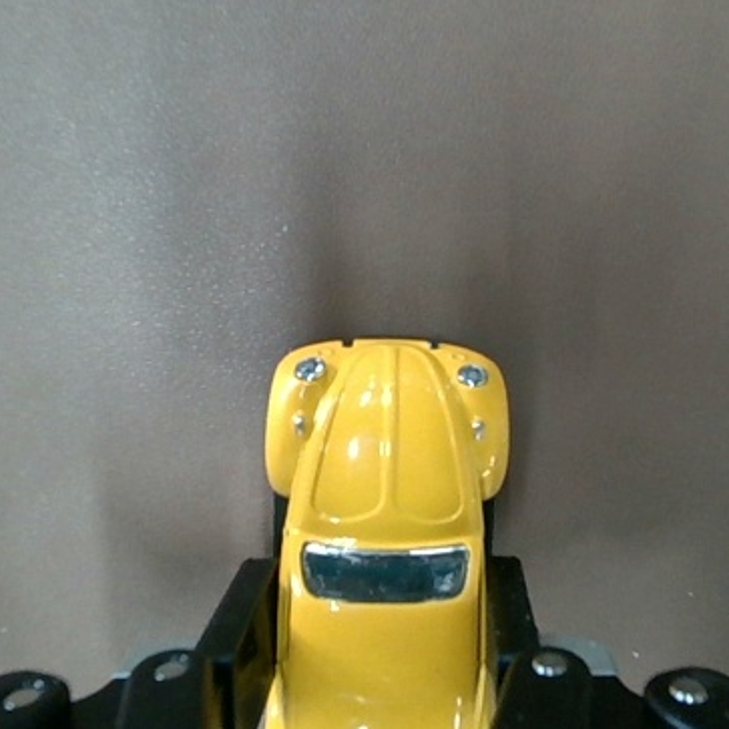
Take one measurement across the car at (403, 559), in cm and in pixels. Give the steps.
True size ≈ 3.6 cm
Edges: (280, 559), (484, 559)
Size in the image = 484 − 280 = 204 px
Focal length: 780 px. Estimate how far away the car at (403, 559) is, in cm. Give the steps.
Distance = focal length × true size ÷ size in the image = 780 × 3.6 ÷ 204 = 13.8 cm
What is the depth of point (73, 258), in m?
0.156
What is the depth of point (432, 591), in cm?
13.2
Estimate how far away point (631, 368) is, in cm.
16.9
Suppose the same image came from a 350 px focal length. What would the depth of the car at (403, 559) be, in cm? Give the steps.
Distance = focal length × true size ÷ size in the image = 350 × 3.6 ÷ 204 = 6.2 cm
